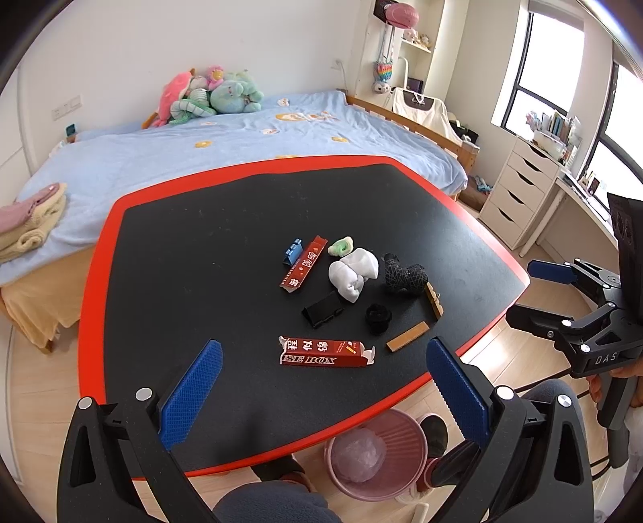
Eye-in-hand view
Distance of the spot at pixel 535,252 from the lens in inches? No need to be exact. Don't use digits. Fifty-three inches
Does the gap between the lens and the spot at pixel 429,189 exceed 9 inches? Yes
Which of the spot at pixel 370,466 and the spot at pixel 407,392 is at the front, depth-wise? The spot at pixel 407,392
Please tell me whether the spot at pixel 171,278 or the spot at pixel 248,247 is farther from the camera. The spot at pixel 248,247
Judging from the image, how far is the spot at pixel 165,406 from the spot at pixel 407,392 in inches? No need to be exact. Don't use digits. Nine inches
